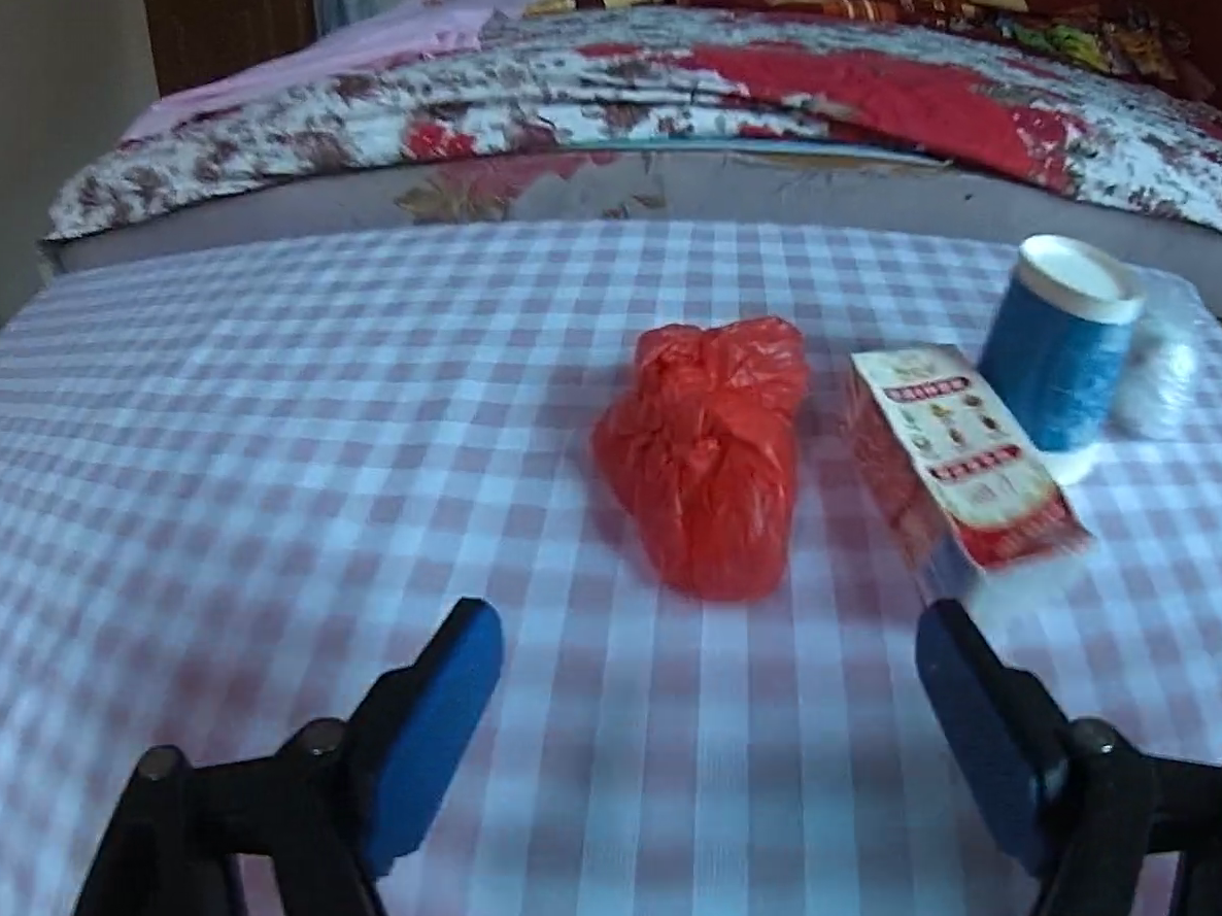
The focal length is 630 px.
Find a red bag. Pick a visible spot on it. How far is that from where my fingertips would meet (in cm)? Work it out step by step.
Where the fingertips would meet: pixel (703, 605), depth ≈ 13.1 cm
Red bag: pixel (700, 453), depth ≈ 18.9 cm
Forward = object depth − fingertip depth = 18.9 − 13.1 = 5.8 cm
Right of the fingertips ≈ -0.1 cm
Down from the fingertips ≈ -3.1 cm
Straight-line distance = √(forward² + right² + down²) = √(5.8² + (-0.1)² + (-3.1)²) = 6.6 cm
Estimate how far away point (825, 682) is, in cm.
17.7
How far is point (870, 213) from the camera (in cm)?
45.4
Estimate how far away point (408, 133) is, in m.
0.418
